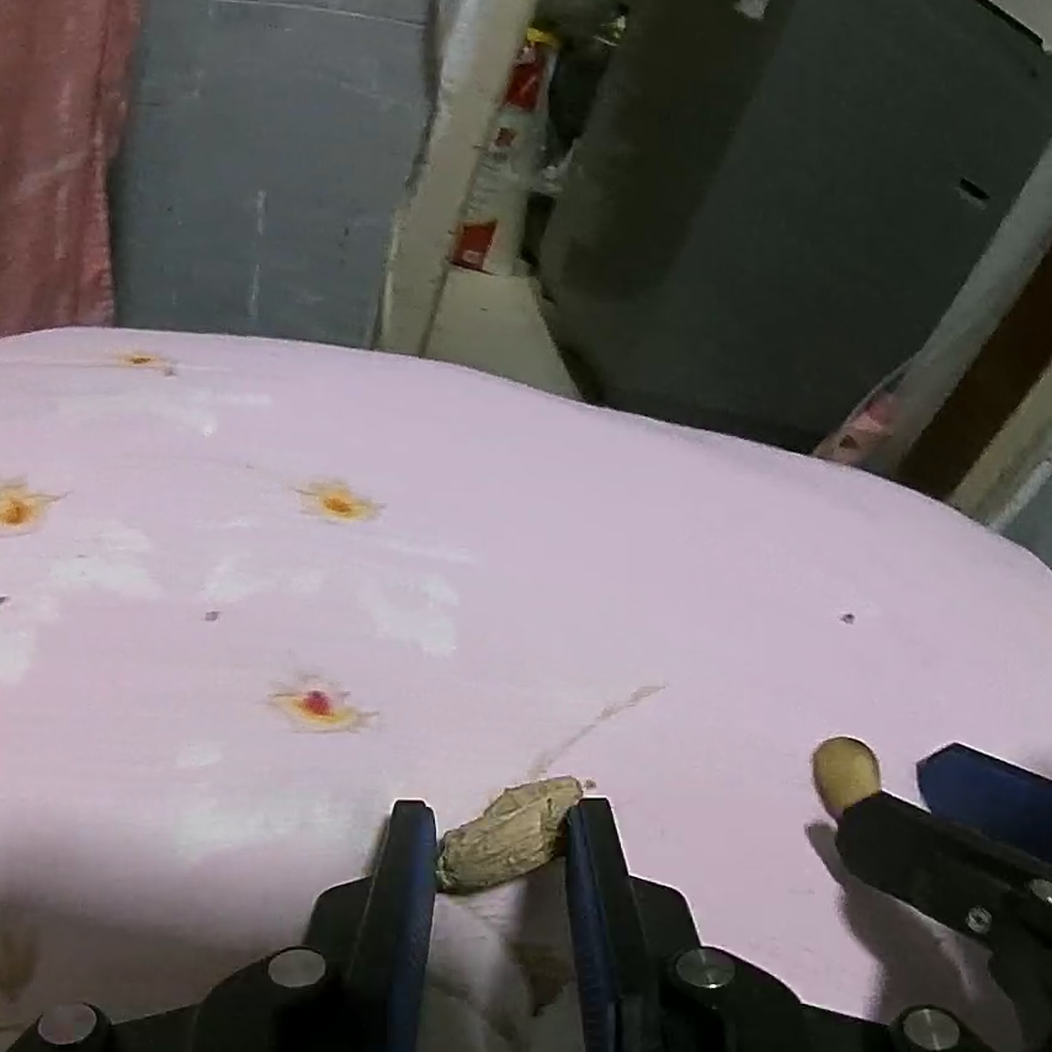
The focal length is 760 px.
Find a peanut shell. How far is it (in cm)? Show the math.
Location: (509, 853)
Edges: (494, 797), (531, 871)
Size in the image = sqrt((531 - 494)^2 + (871 - 797)^2) = 83 px
Actual size: about 1.3 cm
Depth = focal length * actual size / size in the image = 760 * 1.3 / 83 = 11.9 cm
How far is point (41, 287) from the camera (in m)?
0.30
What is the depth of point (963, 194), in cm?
78.4
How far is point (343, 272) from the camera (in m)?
0.51
